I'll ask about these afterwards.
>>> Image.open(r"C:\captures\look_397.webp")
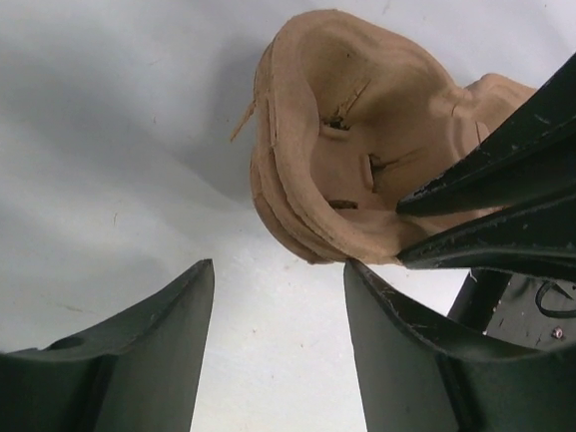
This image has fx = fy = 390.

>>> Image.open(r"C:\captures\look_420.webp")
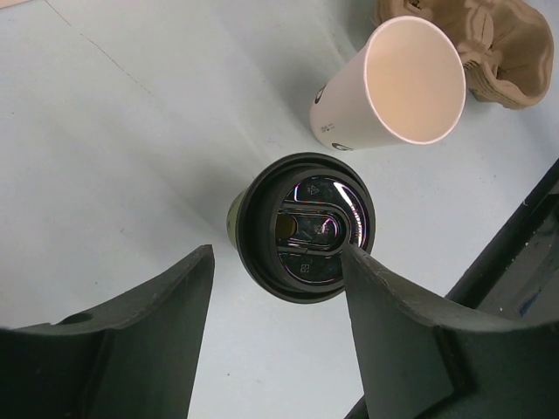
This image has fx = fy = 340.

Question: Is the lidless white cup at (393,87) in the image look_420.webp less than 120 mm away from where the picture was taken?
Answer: No.

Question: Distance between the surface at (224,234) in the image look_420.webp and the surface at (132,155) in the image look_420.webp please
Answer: My estimate is 97 mm.

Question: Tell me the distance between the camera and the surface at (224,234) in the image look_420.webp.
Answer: Depth: 294 mm.

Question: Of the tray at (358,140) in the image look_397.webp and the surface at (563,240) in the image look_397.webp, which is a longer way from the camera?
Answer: It would be the tray at (358,140) in the image look_397.webp.

